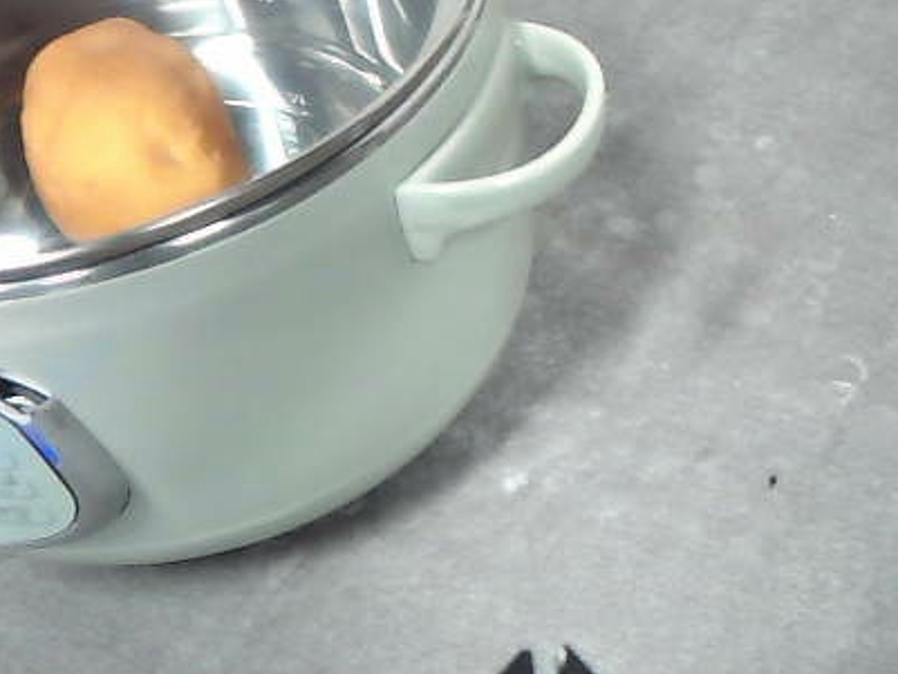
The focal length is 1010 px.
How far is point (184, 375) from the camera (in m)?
0.24
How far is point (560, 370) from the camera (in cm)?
36.6
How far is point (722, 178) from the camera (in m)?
0.41
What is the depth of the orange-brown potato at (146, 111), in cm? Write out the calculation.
Real span ≈ 5.9 cm
Opposite edges: (26, 160), (214, 85)
Apparent span = √((214 - 26)² + (160 - 85)²) = 202 px
Distance from the camera = focal length × real span / apparent span = 1010 × 5.9 / 202 = 29.5 cm
